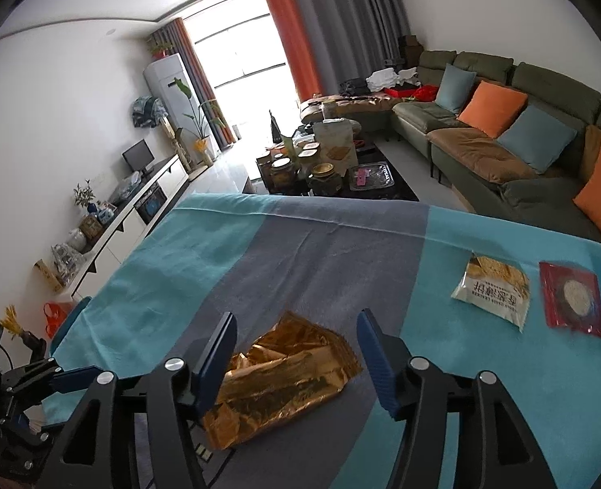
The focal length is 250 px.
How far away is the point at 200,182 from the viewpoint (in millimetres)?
2717

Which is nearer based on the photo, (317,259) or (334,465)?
(334,465)

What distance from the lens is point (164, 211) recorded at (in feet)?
7.29

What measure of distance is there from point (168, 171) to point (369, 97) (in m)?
2.23

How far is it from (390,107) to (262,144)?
1.75 metres

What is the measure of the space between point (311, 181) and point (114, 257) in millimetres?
1633

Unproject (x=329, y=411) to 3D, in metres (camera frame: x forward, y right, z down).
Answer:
(0.123, 0.018, 0.099)

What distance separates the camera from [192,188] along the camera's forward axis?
2.62 m

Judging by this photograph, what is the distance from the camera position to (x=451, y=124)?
4.074ft

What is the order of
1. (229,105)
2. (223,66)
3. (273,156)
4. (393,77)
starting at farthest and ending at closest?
(229,105) > (223,66) > (393,77) > (273,156)

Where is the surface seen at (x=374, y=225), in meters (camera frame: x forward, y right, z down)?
(0.225, 0.069, -0.018)

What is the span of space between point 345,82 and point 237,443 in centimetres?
313.7

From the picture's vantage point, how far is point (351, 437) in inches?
4.26

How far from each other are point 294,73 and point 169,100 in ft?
5.53

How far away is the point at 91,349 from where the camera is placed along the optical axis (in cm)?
19.8

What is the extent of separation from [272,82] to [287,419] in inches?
157.69

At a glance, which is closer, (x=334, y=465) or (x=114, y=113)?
(x=334, y=465)

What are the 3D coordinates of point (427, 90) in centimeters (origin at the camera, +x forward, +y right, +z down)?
(171.8, 114.2, -140.4)

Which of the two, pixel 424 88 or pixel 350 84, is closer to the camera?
pixel 424 88

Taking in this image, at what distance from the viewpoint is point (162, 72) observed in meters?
2.31

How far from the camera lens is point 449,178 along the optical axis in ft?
3.97

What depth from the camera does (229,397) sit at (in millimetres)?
120

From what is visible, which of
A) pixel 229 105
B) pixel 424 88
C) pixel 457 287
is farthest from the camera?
pixel 229 105
